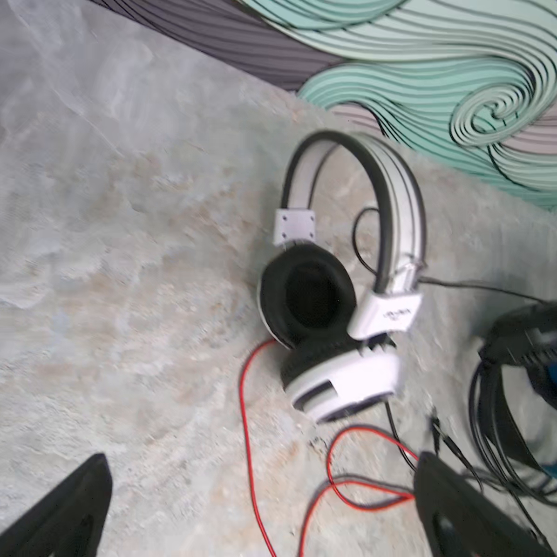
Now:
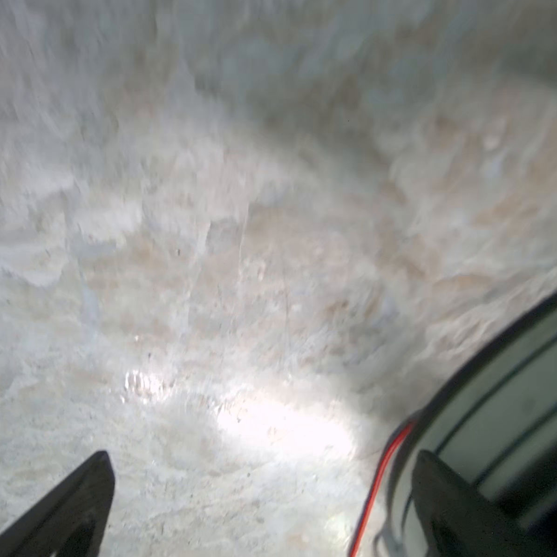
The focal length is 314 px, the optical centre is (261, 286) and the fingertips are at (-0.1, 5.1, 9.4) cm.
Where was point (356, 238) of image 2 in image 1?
[218, 271]
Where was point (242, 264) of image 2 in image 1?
[160, 286]
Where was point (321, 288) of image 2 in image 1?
[206, 296]
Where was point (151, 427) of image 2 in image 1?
[97, 408]
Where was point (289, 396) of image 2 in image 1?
[197, 366]
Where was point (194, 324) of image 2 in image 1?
[132, 324]
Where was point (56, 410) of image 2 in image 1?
[16, 406]
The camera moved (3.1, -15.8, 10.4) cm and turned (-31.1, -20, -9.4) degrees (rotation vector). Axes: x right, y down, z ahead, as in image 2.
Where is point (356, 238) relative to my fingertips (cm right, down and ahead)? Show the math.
Match in image 1: (218, 271)
Lens distortion: small
With the camera's turn undone = (218, 271) rotated by (31.1, 20, 9.4) degrees = (355, 74)
Shift in y = 74 - 238 = -164 px
Pixels from centre = 74 - 286 = -212 px
Depth = (focal length · move down - pixels from centre · move ahead) / shift = (314 · (-15.8) - (-212) · 10.4) / (-164) = (-4961.2 - (-2204.8)) / (-164) = -2756.4 / (-164) = 16.8 cm
Right of the camera ≈ 5.1 cm
Down from the camera ≈ -2.4 cm
Offset = (right, down, depth) - fingertips = (5.1, -2.4, 16.8) - (-0.1, 5.1, 9.4) = (5.2, -7.5, 7.4) cm
Between the fingers? no
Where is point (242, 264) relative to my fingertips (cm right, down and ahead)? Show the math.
Match in image 1: (160, 286)
Lens distortion: small
With the camera's turn undone = (160, 286) rotated by (31.1, 20, 9.4) degrees = (285, 90)
Shift in y = 90 - 264 = -174 px
Pixels from centre = 90 - 286 = -196 px
Depth = (focal length · move down - pixels from centre · move ahead) / shift = (314 · (-15.8) - (-196) · 10.4) / (-174) = (-4961.2 - (-2038.4)) / (-174) = -2922.8 / (-174) = 16.8 cm
Right of the camera = (x - centre x) · depth / focal length = (242 - 261) · 16.8 / 314 = -1.0 cm
Down from the camera = (y - centre y) · depth / focal length = (264 - 286) · 16.8 / 314 = -1.2 cm
Offset = (right, down, depth) - fingertips = (-1.0, -1.2, 16.8) - (-0.1, 5.1, 9.4) = (-0.9, -6.3, 7.4) cm
Between the fingers? no
